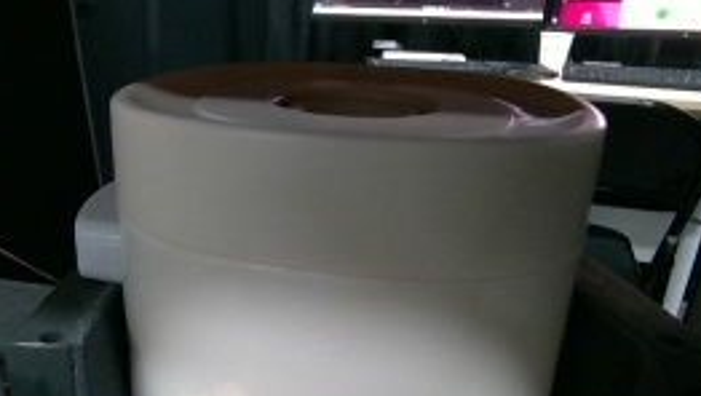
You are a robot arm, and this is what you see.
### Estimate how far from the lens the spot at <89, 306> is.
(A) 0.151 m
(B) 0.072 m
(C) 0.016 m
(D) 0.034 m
(B) 0.072 m

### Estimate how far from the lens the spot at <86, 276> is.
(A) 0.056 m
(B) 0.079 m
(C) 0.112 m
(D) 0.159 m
(B) 0.079 m

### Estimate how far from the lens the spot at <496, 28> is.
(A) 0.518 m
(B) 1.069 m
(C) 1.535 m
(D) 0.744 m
(C) 1.535 m

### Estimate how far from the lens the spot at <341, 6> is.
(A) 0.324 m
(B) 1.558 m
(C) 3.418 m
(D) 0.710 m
(B) 1.558 m

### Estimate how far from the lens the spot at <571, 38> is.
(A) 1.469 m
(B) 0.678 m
(A) 1.469 m

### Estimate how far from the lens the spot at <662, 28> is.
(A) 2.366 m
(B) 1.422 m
(B) 1.422 m

